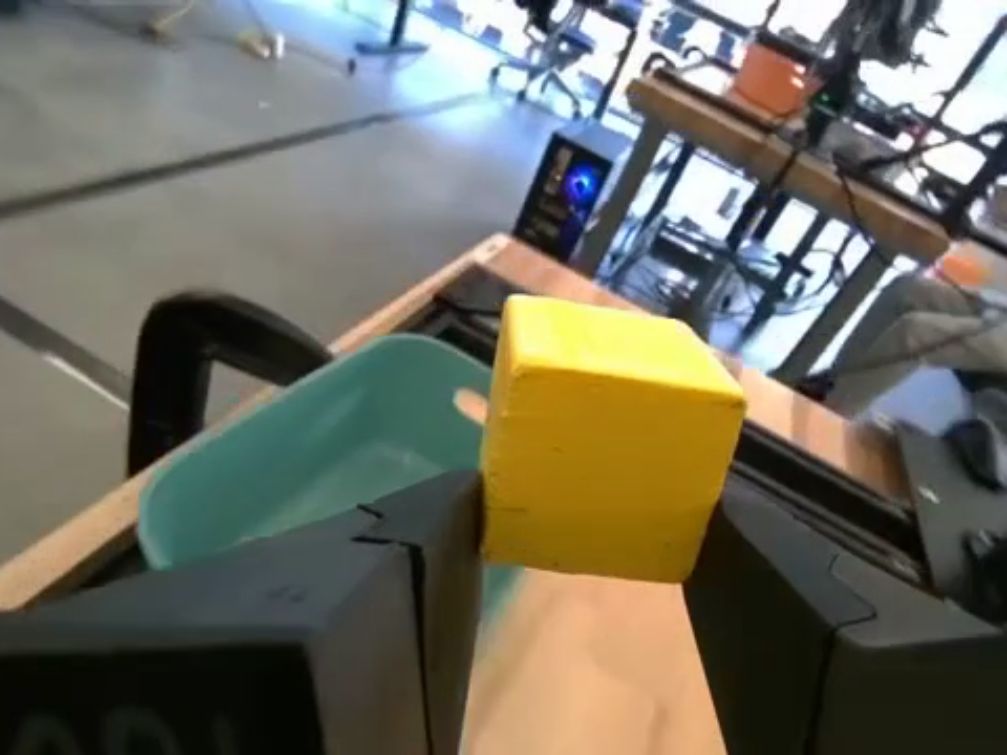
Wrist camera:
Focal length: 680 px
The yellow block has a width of 3.1 cm.
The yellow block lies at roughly 8.4 cm from the camera.
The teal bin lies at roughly 29.2 cm from the camera.
